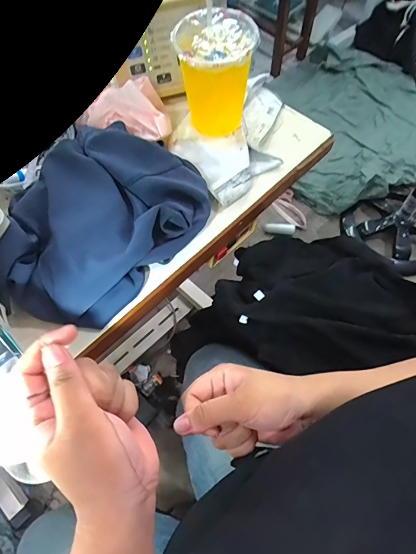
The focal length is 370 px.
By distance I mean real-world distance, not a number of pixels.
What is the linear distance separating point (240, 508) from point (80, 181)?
0.40 m

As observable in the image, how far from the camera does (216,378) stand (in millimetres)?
356

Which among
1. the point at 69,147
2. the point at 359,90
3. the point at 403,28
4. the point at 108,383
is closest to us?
the point at 108,383

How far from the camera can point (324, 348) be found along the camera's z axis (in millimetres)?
533

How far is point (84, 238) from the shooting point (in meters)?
0.45

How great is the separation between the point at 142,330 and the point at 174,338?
112 mm

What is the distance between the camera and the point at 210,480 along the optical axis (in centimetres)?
51.7

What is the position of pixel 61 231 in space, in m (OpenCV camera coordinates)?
(-0.176, -0.054, 0.444)

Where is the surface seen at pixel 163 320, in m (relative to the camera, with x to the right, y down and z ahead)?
(-0.144, 0.141, 1.198)

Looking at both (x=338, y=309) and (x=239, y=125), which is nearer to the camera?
(x=338, y=309)

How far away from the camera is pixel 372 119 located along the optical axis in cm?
174.9

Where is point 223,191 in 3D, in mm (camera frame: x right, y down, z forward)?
(23, -126, 546)

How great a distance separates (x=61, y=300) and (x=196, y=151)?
0.31 metres

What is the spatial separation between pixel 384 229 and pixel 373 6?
1596mm

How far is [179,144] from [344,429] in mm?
475

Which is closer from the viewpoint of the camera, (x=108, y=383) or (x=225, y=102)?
(x=108, y=383)

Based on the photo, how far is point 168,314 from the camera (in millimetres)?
1204

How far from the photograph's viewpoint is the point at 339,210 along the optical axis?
4.733 ft

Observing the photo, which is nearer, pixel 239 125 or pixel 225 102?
pixel 225 102

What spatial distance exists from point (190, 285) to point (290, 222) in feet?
1.71

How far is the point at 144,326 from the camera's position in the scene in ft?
3.86

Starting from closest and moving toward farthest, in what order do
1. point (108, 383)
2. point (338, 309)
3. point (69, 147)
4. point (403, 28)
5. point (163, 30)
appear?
point (108, 383)
point (69, 147)
point (338, 309)
point (163, 30)
point (403, 28)

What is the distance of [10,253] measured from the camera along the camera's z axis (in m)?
0.44
